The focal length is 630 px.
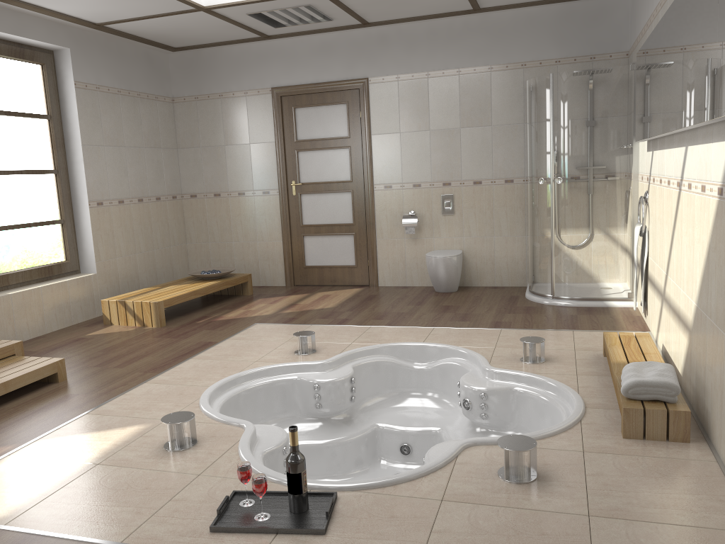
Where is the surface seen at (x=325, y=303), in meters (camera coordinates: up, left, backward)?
(-0.30, 0.35, -5.90)

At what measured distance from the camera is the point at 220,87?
268 inches

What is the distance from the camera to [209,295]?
6.63 meters

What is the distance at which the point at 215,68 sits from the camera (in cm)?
679

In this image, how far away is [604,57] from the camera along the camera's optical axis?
18.6ft

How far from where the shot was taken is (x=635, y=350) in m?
3.45

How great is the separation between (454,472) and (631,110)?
3599mm

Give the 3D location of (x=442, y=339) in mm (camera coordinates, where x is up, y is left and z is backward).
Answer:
(-476, -561, -4419)

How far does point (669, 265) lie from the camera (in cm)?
358

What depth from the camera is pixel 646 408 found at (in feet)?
8.69

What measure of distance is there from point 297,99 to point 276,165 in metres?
0.73

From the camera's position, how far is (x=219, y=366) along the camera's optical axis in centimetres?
406

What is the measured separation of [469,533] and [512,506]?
0.77 feet

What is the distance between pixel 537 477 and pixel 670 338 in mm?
1656

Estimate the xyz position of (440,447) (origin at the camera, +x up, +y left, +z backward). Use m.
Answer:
(-0.78, -0.35, -2.81)

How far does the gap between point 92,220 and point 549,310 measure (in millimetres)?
4149

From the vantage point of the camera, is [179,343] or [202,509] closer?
[202,509]

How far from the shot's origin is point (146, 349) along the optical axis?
458cm

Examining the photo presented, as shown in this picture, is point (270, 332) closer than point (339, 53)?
Yes

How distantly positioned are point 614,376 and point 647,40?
2113 millimetres

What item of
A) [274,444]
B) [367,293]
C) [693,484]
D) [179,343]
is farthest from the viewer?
[367,293]

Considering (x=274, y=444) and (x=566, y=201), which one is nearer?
(x=274, y=444)

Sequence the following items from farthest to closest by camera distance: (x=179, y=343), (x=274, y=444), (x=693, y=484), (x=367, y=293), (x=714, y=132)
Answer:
(x=367, y=293) > (x=179, y=343) > (x=274, y=444) > (x=714, y=132) > (x=693, y=484)
